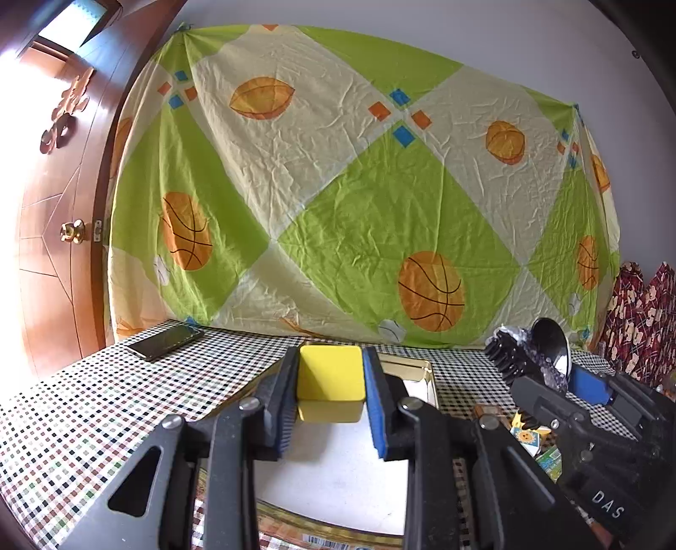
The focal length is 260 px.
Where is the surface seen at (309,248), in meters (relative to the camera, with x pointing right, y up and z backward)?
(-0.039, 0.077, -0.478)

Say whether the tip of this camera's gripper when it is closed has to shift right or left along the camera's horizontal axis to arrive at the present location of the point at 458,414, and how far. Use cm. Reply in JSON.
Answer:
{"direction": "right", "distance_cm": 17.3}

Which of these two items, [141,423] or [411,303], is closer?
[141,423]

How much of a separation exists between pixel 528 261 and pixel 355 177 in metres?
0.439

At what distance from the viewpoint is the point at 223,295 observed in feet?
1.614

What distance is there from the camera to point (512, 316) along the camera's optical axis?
491 mm

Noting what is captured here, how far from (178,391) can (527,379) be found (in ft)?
1.190

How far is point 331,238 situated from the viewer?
469 millimetres

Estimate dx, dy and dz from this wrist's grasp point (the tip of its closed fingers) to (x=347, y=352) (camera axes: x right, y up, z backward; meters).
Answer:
(0.008, 0.006, 0.016)

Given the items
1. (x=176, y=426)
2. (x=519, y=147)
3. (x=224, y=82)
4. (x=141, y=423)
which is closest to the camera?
(x=176, y=426)

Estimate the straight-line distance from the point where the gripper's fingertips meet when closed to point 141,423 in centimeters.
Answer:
24.2

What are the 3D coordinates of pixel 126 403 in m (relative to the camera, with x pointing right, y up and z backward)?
(-0.247, -0.139, -0.217)

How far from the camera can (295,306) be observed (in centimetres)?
51.4

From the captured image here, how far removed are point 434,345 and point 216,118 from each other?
26.64 inches

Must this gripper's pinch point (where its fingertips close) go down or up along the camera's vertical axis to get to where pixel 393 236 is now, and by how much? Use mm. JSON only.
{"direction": "up", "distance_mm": 133}

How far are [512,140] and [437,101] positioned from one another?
210mm

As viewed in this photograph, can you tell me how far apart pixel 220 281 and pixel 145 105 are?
0.508 metres

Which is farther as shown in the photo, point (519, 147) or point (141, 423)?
point (519, 147)

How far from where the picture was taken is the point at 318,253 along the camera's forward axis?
1.570 ft

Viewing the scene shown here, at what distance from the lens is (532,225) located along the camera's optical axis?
18.07 inches

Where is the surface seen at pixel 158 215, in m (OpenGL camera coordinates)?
(-0.373, 0.161, -0.455)

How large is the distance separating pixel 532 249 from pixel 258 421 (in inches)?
25.54

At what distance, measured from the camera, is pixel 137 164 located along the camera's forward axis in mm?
425

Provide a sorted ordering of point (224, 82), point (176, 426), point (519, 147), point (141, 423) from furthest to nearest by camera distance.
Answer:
point (519, 147) → point (224, 82) → point (141, 423) → point (176, 426)

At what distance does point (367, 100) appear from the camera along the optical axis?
42.4 cm

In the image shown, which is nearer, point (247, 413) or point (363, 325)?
point (247, 413)

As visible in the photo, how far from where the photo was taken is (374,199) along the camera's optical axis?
455 mm
